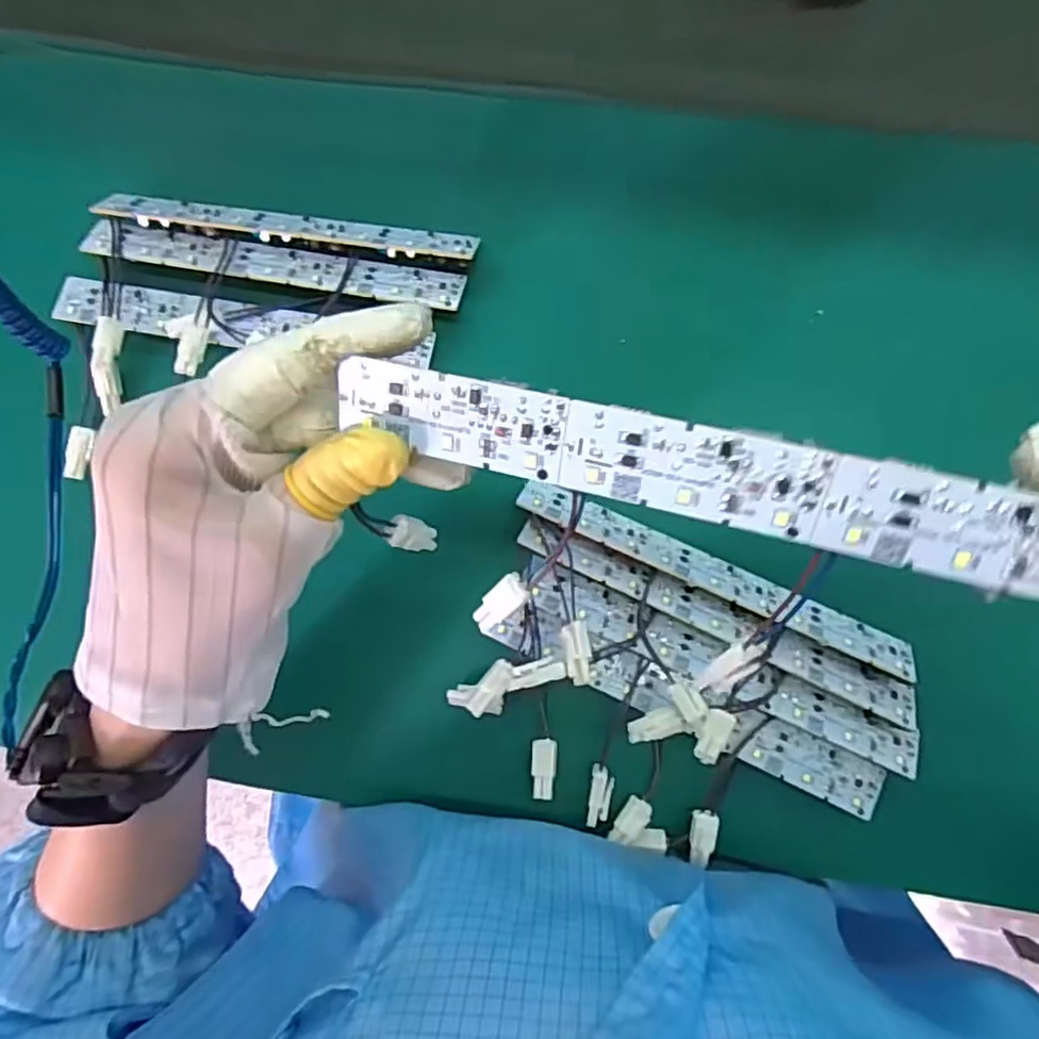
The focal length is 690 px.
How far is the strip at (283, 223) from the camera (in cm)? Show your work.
Opposite edges: (92, 205), (477, 252)
Physical span ≈ 19.7 cm
Span in the image = √((477 − 92)² + (252 − 205)²) = 388 px
Distance from the camera = focal length × physical span ÷ span in the image = 690 × 19.7 ÷ 388 = 35.0 cm
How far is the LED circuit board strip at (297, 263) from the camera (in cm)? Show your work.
Opposite edges: (86, 239), (463, 295)
Physical span ≈ 19.5 cm
Span in the image = √((463 − 86)² + (295 − 239)²) = 381 px
Distance from the camera = focal length × physical span ÷ span in the image = 690 × 19.5 ÷ 381 = 35.3 cm
